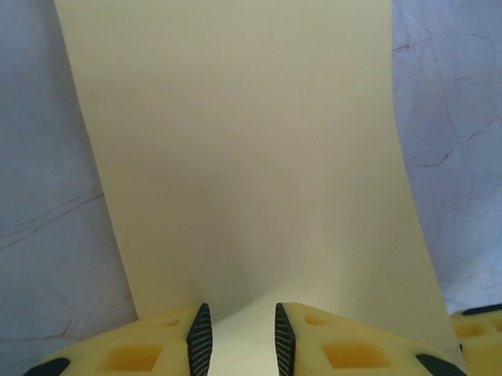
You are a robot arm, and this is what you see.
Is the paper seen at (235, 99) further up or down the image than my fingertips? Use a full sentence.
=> In the image, the paper seen at (235, 99) appears further up.
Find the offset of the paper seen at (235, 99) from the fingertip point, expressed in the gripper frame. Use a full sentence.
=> Reaching the paper means the fingers travel 0.0 inches left, 2.2 inches up and 0.7 inches forward.
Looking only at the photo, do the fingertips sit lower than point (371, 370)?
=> No.
